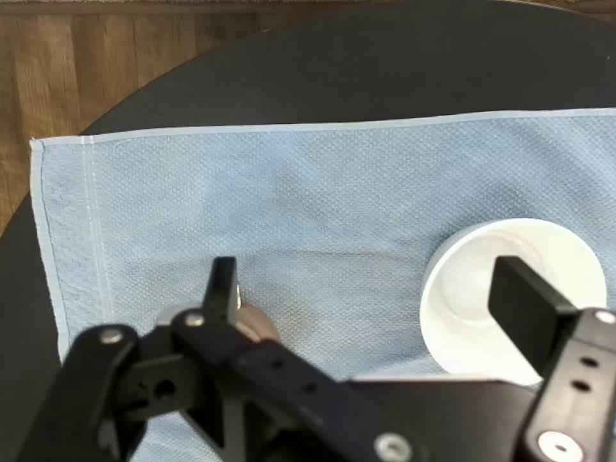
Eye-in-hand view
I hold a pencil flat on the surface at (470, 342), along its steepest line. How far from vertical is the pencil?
about 32°
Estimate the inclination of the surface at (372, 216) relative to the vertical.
about 88°
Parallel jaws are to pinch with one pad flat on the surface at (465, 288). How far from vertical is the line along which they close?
about 8°
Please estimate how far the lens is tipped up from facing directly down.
about 17°
